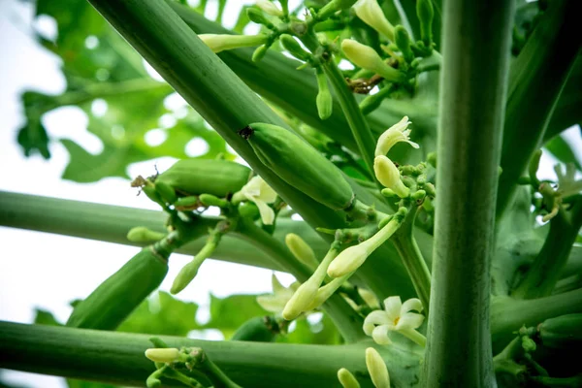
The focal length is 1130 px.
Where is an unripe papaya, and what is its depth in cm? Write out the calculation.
Position in the image: (299, 165)
Edge pixels: (247, 126), (351, 204)
Size in the image = √((351 - 247)² + (204 - 126)²) = 130 px
Actual size ≈ 7.1 cm
Depth = focal length × actual size / size in the image = 1130 × 7.1 / 130 = 61.7 cm
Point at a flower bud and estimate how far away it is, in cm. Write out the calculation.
Position in the image: (232, 41)
Edge pixels: (203, 41), (267, 39)
Size in the image = √((267 - 203)² + (41 - 39)²) = 64 px
Actual size ≈ 4.1 cm
Depth = focal length × actual size / size in the image = 1130 × 4.1 / 64 = 72.4 cm
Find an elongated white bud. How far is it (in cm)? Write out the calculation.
Position in the image: (369, 59)
Edge pixels: (341, 42), (402, 80)
Size in the image = √((402 - 341)² + (80 - 42)²) = 72 px
Actual size ≈ 4.5 cm
Depth = focal length × actual size / size in the image = 1130 × 4.5 / 72 = 70.6 cm
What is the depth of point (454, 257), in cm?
59.2
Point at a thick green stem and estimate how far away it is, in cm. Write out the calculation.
Position in the image: (346, 105)
Edge pixels: (310, 32), (372, 172)
Size in the image = √((372 - 310)² + (172 - 32)²) = 153 px
Actual size ≈ 9.3 cm
Depth = focal length × actual size / size in the image = 1130 × 9.3 / 153 = 68.7 cm
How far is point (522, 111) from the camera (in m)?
0.720
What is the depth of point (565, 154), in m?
1.068
